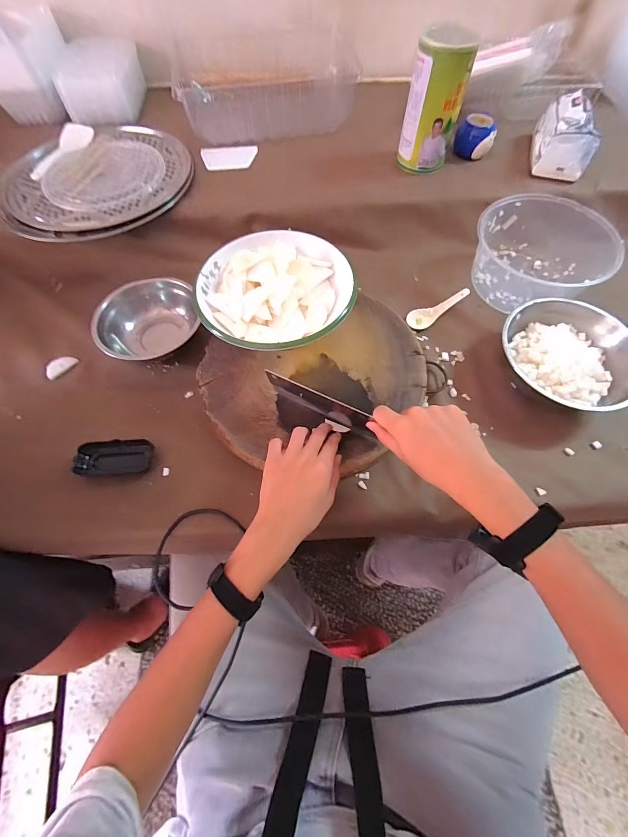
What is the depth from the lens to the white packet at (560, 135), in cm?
66.8
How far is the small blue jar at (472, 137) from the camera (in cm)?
68.2
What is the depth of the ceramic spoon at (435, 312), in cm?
61.7
